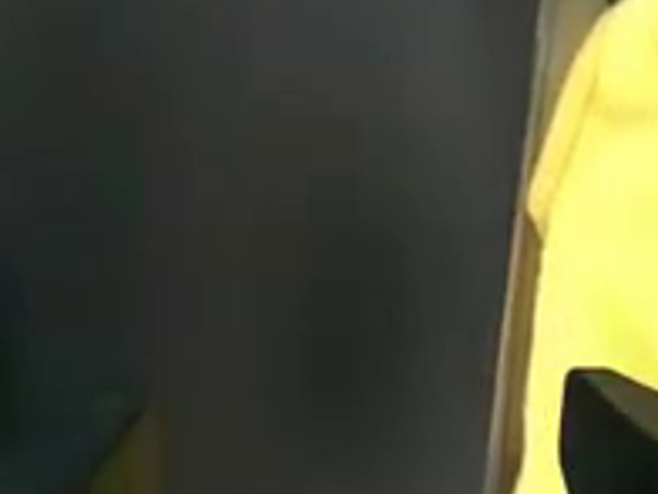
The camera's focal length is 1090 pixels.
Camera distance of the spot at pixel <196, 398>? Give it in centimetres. 31
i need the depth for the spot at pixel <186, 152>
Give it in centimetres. 34
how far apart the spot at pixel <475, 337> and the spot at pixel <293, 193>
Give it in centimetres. 7
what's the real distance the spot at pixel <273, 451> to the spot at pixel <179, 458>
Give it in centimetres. 3
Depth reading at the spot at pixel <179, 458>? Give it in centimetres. 31
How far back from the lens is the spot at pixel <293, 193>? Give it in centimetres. 32
